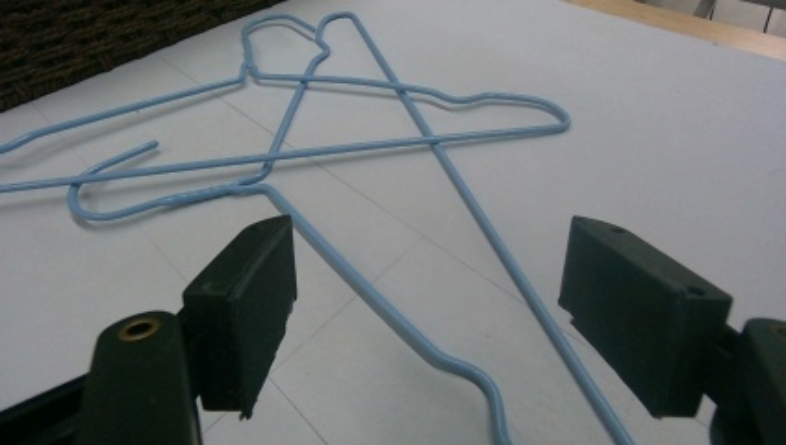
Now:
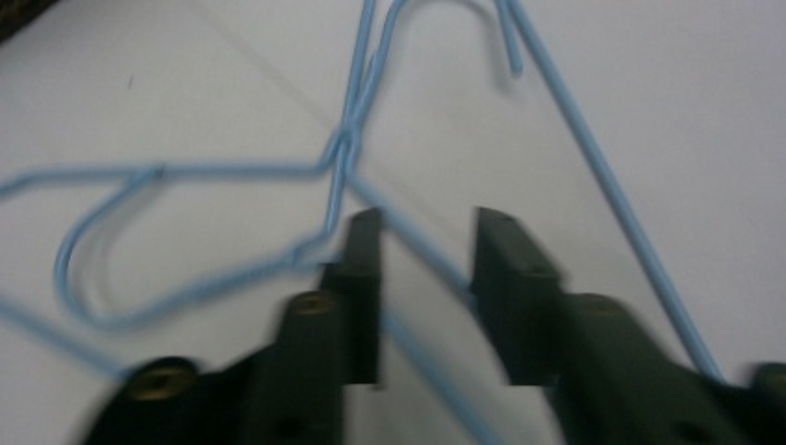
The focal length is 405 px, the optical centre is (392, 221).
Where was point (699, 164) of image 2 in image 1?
[490, 145]
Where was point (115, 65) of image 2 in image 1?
[131, 102]
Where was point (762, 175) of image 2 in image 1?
[524, 150]
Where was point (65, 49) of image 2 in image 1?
[98, 95]
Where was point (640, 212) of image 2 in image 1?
[456, 166]
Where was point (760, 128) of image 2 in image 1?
[523, 131]
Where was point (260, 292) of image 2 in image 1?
[207, 209]
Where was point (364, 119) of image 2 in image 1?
[292, 127]
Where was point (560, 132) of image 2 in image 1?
[411, 132]
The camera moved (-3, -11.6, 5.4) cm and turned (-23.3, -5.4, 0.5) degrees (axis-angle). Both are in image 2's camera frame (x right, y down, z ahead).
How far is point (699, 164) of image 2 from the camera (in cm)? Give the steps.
In image 1: (490, 145)
Lens distortion: small
Corrected for the turn = (490, 145) rotated by (23.3, 5.4, -0.5) degrees = (553, -59)
Parallax in y = -59 - 164 = -223 px
Pixels from centre = -59 - 221 = -280 px
Depth = (focal length × move down - pixels from centre × move ahead) / parallax = (405 × (-11.6) - (-280) × 5.4) / (-223) = (-4698 - (-1512)) / (-223) = -3186 / (-223) = 14.3 cm
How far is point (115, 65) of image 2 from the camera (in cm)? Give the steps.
In image 1: (131, 102)
Lens distortion: small
Corrected for the turn = (131, 102) rotated by (23.3, 5.4, -0.5) degrees = (128, -96)
Parallax in y = -96 - 65 = -161 px
Pixels from centre = -96 - 221 = -317 px
Depth = (focal length × move down - pixels from centre × move ahead) / parallax = (405 × (-11.6) - (-317) × 5.4) / (-161) = (-4698 - (-1711.8)) / (-161) = -2986.2 / (-161) = 18.5 cm
